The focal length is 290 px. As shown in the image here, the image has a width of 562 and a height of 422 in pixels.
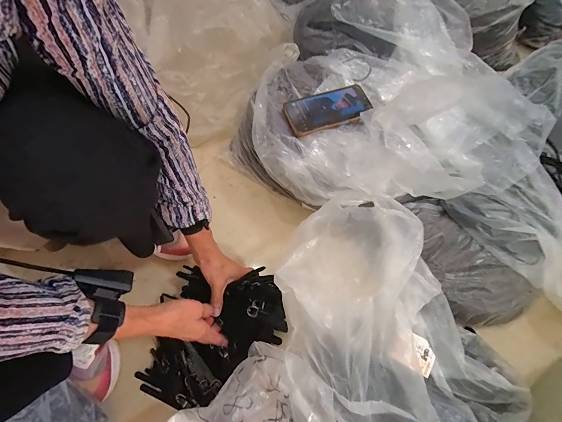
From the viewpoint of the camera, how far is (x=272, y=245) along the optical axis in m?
0.637

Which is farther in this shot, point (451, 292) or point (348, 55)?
point (348, 55)

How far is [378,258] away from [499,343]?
1.133ft

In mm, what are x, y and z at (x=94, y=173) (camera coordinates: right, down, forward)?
(-213, -43, 336)

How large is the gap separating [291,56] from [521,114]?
48.3cm

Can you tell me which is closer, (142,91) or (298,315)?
(142,91)

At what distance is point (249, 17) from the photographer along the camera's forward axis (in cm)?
70.8

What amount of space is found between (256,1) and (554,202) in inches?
30.06

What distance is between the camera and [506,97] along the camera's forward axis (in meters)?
0.571

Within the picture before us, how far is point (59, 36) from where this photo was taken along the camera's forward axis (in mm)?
207

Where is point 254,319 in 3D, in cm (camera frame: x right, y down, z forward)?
(-4.4, 18.0, 48.8)

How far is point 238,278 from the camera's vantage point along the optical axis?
519 mm

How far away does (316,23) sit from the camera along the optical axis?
26.15 inches

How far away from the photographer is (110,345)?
20.65 inches

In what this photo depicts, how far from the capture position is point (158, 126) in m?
0.325

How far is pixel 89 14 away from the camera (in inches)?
8.21

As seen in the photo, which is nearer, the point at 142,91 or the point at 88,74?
the point at 88,74

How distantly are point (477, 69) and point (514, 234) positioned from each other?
326 mm

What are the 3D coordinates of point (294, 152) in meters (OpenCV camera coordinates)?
(0.023, -0.099, 0.498)

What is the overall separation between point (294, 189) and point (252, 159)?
6.56 inches

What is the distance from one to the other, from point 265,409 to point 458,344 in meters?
0.335

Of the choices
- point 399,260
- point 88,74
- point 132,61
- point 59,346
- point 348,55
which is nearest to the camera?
point 88,74

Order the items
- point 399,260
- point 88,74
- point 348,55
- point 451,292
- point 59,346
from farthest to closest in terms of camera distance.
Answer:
1. point 348,55
2. point 451,292
3. point 399,260
4. point 59,346
5. point 88,74
